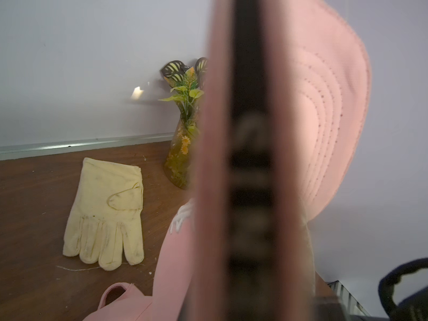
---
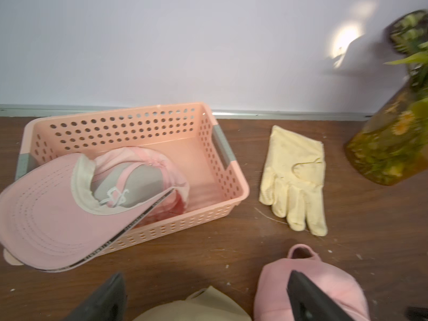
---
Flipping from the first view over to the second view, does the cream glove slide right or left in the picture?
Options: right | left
right
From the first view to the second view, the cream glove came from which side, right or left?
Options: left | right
left
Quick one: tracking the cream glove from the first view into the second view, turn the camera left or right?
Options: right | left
right
